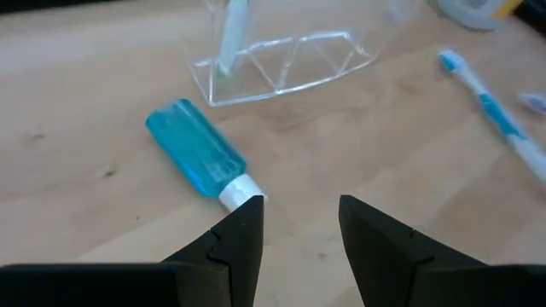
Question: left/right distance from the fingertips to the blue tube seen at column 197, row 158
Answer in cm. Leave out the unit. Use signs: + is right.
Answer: -5.6

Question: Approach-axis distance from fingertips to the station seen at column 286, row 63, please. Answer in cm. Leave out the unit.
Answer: 16.7

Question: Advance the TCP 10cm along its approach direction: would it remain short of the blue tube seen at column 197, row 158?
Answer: No.

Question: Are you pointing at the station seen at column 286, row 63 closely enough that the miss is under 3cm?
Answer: No.

